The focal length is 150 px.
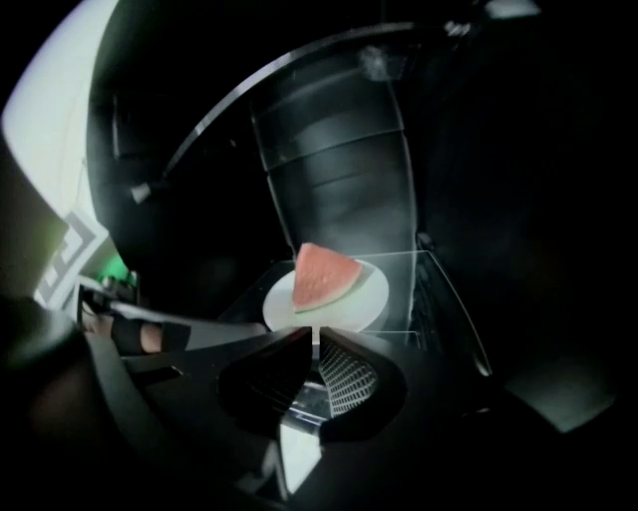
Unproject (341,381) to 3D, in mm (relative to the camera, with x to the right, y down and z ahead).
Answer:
(15, 78, 76)

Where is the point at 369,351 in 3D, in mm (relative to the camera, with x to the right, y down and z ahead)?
(25, 48, 64)

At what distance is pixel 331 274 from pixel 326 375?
9.4cm

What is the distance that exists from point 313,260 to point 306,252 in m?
0.012

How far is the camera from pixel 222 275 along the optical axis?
0.207 metres

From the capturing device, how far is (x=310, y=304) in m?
0.158

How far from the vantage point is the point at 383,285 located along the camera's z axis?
157mm

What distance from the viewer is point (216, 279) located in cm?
19.8

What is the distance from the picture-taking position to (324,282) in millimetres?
158

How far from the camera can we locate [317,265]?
0.508 ft

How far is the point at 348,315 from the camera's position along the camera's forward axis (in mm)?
141

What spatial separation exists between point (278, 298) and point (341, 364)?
0.128 meters

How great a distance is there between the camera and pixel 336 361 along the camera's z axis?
8.1 centimetres

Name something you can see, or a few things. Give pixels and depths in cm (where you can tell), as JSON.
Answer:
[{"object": "glass shelf", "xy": [416, 290]}, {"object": "round white plate", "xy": [372, 299], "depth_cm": 14.8}]
